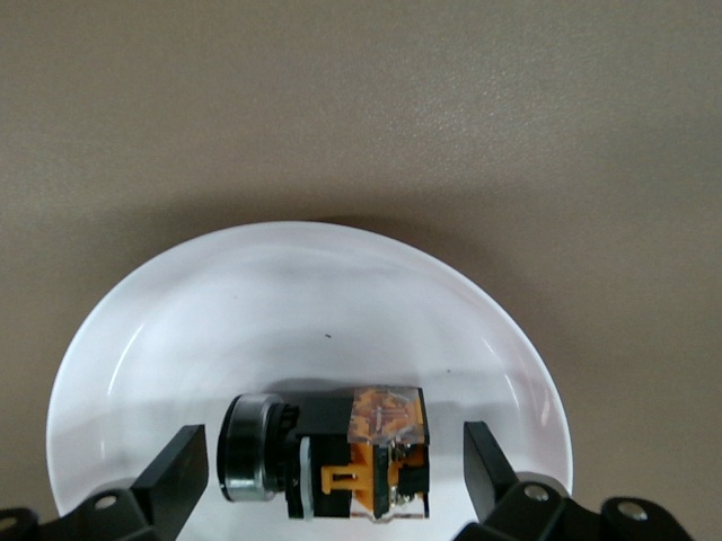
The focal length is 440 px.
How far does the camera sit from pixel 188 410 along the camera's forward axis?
0.166m

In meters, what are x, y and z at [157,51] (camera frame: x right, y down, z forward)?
(-0.069, -0.074, 0.144)

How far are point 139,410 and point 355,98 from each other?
0.458 ft

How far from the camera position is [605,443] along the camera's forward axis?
0.166m

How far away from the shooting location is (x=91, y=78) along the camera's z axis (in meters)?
0.147

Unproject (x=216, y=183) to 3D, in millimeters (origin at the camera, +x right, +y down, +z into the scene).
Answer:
(-52, -31, 152)

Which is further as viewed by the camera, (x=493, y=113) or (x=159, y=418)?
(x=159, y=418)

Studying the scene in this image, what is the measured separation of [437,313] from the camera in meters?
0.150

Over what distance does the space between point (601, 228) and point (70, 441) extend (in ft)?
0.673

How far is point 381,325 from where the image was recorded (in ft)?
0.510

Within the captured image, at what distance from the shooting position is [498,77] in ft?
0.463

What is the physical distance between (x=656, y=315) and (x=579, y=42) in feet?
0.320

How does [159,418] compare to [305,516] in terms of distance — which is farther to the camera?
[159,418]

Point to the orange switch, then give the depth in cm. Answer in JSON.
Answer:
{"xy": [327, 457], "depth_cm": 13.3}

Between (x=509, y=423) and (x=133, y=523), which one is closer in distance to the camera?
(x=133, y=523)

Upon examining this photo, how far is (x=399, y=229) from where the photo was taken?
15.4cm

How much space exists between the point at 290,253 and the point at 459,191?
0.061m

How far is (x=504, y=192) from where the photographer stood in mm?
149
